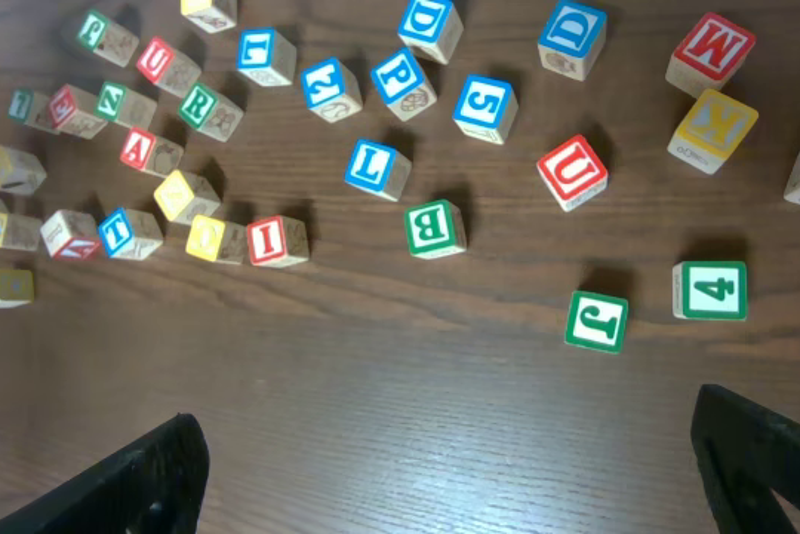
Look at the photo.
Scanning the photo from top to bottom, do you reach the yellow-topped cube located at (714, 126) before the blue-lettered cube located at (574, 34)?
No.

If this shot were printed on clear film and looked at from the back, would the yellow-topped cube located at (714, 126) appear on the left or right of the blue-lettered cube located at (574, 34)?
Left.

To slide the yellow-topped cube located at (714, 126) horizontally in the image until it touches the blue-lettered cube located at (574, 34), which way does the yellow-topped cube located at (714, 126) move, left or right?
Left.

